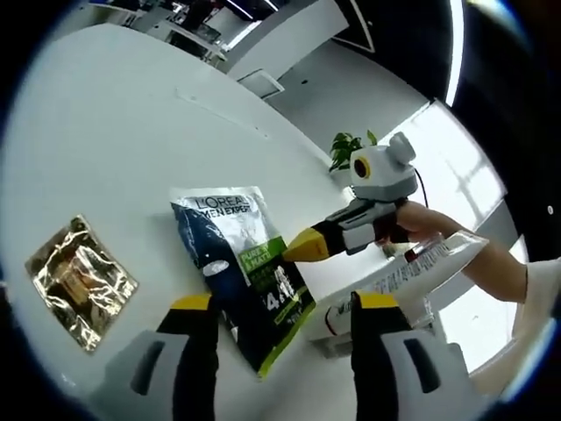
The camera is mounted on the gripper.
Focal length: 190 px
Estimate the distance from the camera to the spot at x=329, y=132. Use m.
About 2.53 m
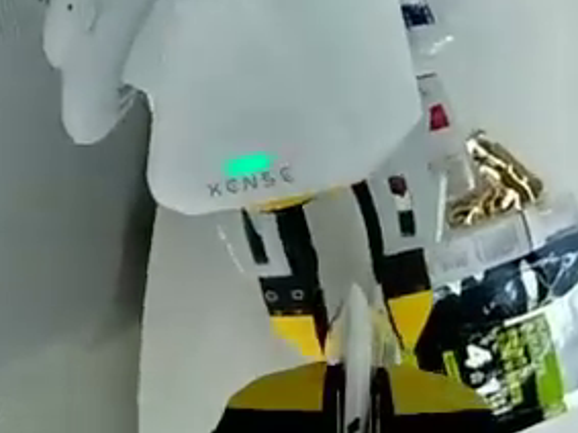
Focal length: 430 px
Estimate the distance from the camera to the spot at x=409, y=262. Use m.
About 0.17 m
